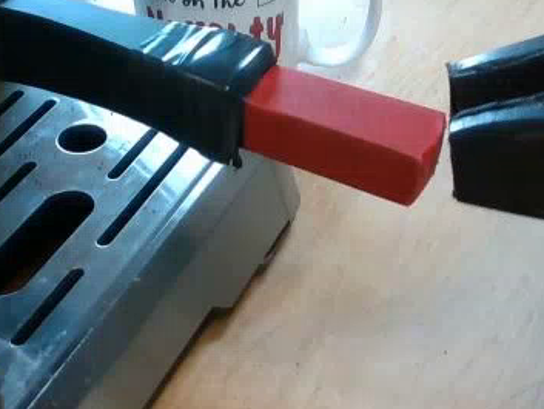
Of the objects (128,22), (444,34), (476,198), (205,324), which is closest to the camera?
(476,198)

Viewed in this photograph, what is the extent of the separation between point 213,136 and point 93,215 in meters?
0.122

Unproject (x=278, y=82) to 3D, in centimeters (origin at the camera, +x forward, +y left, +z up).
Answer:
(22.8, -0.2, 3.0)

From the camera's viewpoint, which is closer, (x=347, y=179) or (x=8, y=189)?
(x=347, y=179)

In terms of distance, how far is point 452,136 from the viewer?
0.211 metres

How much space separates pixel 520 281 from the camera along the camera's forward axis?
1.282 ft

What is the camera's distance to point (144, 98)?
0.757 feet

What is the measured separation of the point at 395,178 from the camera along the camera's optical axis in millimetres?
215

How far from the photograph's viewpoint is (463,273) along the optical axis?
1.294 feet

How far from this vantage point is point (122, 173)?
1.162 feet

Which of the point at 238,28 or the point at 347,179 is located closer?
the point at 347,179

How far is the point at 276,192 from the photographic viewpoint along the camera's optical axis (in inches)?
15.11

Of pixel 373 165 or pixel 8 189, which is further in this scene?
pixel 8 189

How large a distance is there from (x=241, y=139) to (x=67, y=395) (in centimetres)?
10.5

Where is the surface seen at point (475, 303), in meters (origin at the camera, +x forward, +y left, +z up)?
(0.381, -0.084, -0.041)

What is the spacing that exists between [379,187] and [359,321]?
164 millimetres

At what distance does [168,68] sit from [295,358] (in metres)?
0.167

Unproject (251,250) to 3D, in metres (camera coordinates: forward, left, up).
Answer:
(0.372, 0.008, -0.018)

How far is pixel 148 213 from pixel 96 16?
0.109 meters

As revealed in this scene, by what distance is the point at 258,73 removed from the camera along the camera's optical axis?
0.745ft

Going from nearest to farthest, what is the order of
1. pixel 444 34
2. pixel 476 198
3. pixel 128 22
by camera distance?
pixel 476 198
pixel 128 22
pixel 444 34

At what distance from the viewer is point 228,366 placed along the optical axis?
357 mm

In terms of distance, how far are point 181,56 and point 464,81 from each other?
0.068 m
